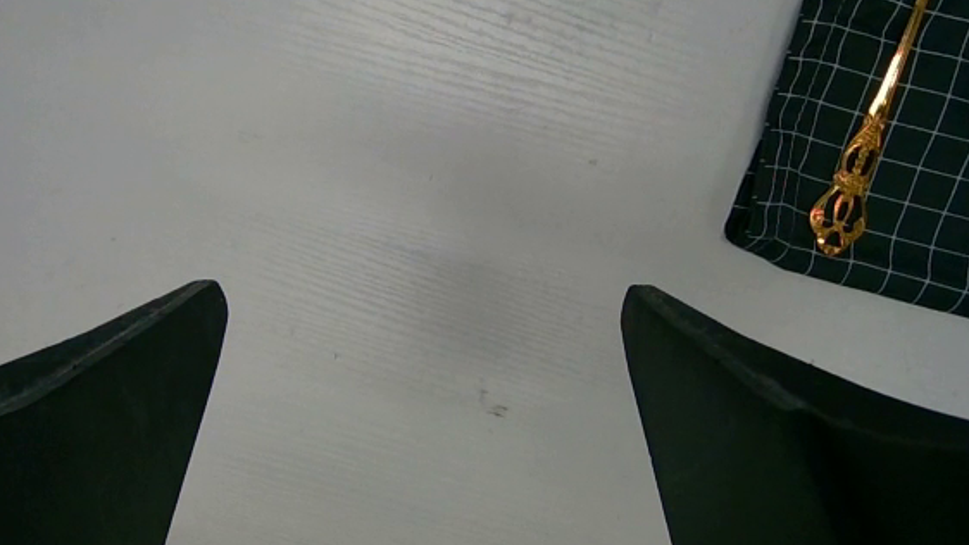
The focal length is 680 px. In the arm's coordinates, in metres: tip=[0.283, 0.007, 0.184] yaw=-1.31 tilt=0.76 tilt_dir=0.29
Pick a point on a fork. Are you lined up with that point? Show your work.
Fork: at (904, 37)
Spot straight below the gripper: (447, 210)
Offset right in the picture: about 0.199 m
Offset up in the picture: about 0.079 m
Picture right, in the arm's axes = (cos(yaw), sin(yaw)) = (cos(-1.31), sin(-1.31)) = (0.258, -0.966)
Picture up, in the arm's axes = (-sin(yaw), cos(yaw)) = (0.966, 0.258)
Move = offset right * picture right + offset up * picture up = 0.199 * (0.258, -0.966) + 0.079 * (0.966, 0.258) = (0.128, -0.172) m
Goal = tip + move = (0.283, 0.007) + (0.128, -0.172) = (0.411, -0.165) m
Length of the move = sqrt(0.128^2 + (-0.172)^2) = 0.214 m
Lined up (within 0.02 m)? 0.214 >= 0.02, so no
